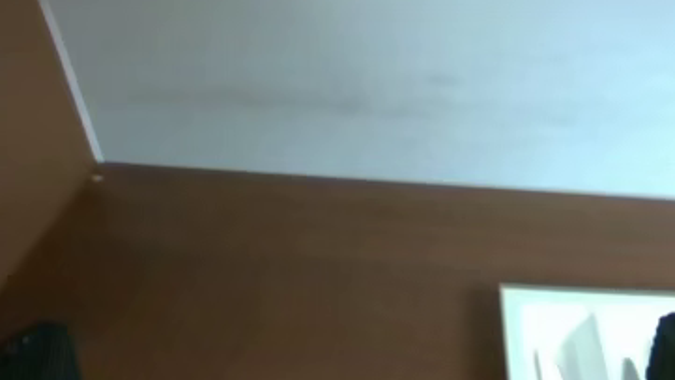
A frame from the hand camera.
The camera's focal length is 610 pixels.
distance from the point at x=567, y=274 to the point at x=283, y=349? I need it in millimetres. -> 341 mm.
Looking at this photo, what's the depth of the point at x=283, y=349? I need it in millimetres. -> 676 mm.
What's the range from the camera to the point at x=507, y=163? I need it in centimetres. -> 81.2 cm.
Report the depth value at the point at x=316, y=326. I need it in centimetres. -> 69.3 cm.
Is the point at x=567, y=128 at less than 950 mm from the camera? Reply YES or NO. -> YES.
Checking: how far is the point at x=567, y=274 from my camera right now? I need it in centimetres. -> 71.8 cm.
